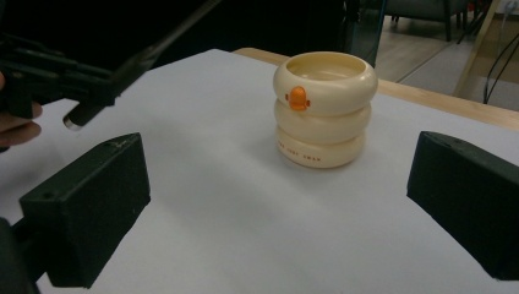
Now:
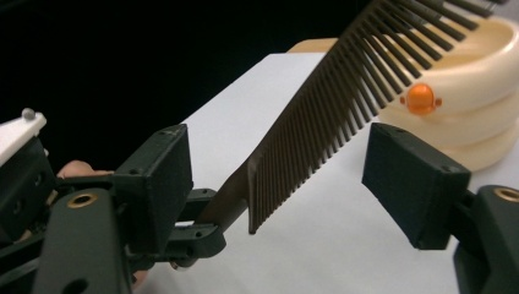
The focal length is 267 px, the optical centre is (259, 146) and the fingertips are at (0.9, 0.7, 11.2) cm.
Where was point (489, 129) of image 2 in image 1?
[343, 134]
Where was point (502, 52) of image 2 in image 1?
[357, 77]
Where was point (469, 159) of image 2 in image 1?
[328, 156]
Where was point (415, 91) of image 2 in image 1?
[295, 91]
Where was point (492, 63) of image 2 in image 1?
[349, 83]
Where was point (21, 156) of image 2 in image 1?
out of view
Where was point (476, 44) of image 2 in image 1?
[343, 70]
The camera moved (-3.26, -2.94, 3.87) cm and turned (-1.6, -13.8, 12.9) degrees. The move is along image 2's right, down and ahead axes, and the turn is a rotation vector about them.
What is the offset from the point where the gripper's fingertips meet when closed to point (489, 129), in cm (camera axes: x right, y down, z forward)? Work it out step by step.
Same point in image 1: (343, 134)
Lens distortion: small
Without the rotation = (343, 134) rotated by (1.6, 13.8, -12.9) degrees = (414, 96)
Disparity in x = 414 - 489 = -75 px
Pixels from centre = 414 - 259 = 155 px
Depth = (focal length * move right - pixels from centre * move ahead) / disparity = (267 * (-3.26) - 155 * 3.87) / (-75) = (-870.42 - 599.85) / (-75) = -1470.27 / (-75) = 19.6 cm
Right of the camera ~ 17.1 cm
Down from the camera ~ -1.3 cm
From the fingertips = (right, down, depth) - fingertips = (17.1, -1.3, 19.6) - (0.9, 0.7, 11.2) = (16.2, -2.0, 8.4) cm
Between the fingers? no
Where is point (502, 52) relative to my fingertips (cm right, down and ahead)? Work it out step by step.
Same point in image 1: (357, 77)
Lens distortion: small
Without the rotation = (357, 77) rotated by (1.6, 13.8, -12.9) degrees = (417, 29)
Disparity in x = 417 - 502 = -85 px
Pixels from centre = 417 - 259 = 158 px
Depth = (focal length * move right - pixels from centre * move ahead) / disparity = (267 * (-3.26) - 158 * 3.87) / (-85) = (-870.42 - 611.46) / (-85) = -1481.88 / (-85) = 17.4 cm
Right of the camera ~ 16.0 cm
Down from the camera ~ -6.2 cm
From the fingertips = (right, down, depth) - fingertips = (16.0, -6.2, 17.4) - (0.9, 0.7, 11.2) = (15.1, -6.9, 6.2) cm
Between the fingers? no
